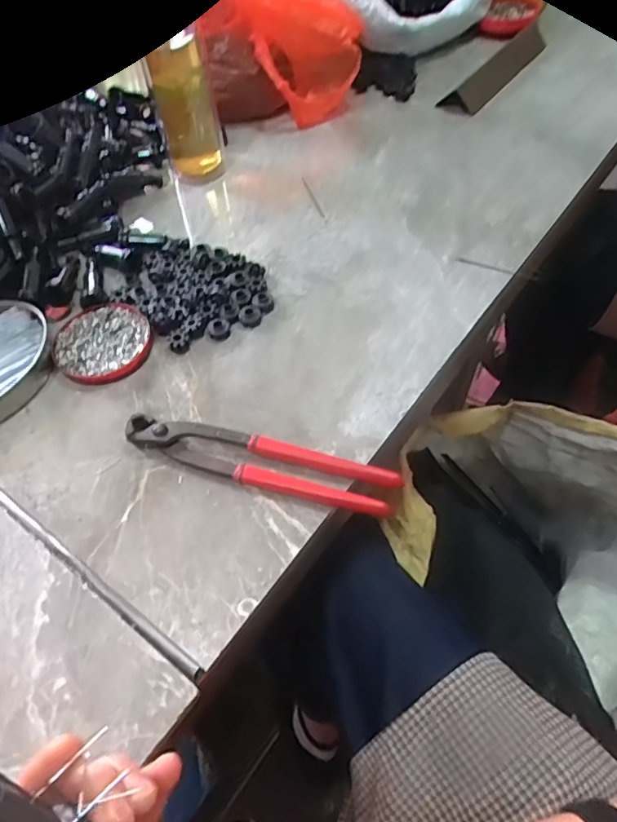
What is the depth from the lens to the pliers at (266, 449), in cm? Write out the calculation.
Edge pixels: (128, 419), (398, 487)
Actual span across the view ≈ 20.3 cm
Span in the image = √((398 - 128)² + (487 - 419)²) = 278 px
Focal length ≈ 550 px
Depth = focal length × actual span / span in the image = 550 × 20.3 / 278 = 40.2 cm
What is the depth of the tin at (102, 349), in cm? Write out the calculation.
Edge pixels: (52, 344), (152, 344)
Actual span across the view ≈ 8.5 cm
Span in the image = 152 - 52 = 100 px
Depth = focal length × actual span / span in the image = 550 × 8.5 / 100 = 46.8 cm
